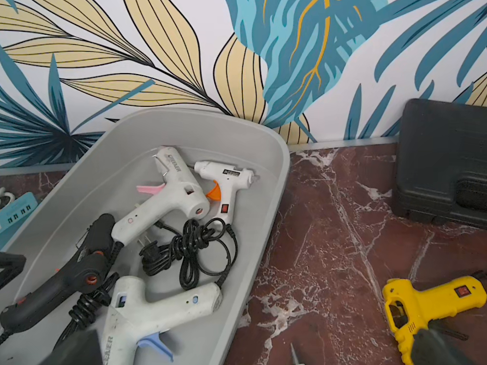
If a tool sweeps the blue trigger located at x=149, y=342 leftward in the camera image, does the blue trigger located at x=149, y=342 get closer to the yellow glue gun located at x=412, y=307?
No
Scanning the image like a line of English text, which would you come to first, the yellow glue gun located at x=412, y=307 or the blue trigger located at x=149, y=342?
The blue trigger
